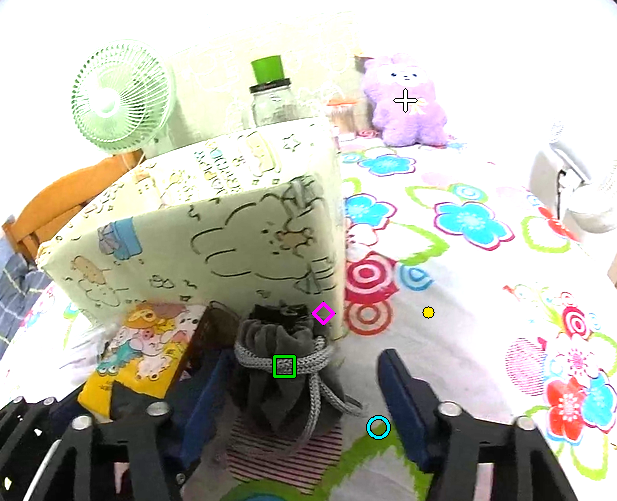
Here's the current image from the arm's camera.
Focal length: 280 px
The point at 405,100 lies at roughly 0.404 m from the camera.
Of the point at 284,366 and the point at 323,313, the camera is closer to the point at 284,366.
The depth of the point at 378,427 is 0.109 m.
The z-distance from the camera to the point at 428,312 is 0.158 m.
